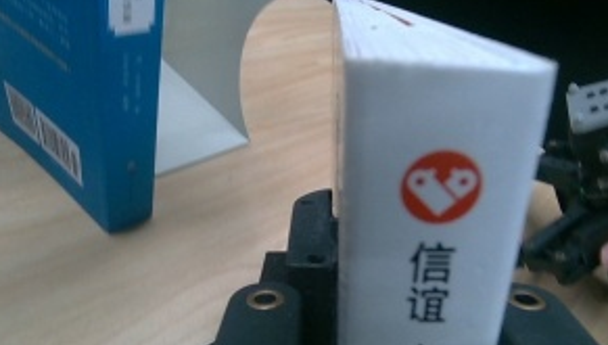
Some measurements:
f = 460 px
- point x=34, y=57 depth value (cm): 22.1
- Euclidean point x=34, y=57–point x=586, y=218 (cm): 32.3
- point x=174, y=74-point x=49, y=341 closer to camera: point x=49, y=341
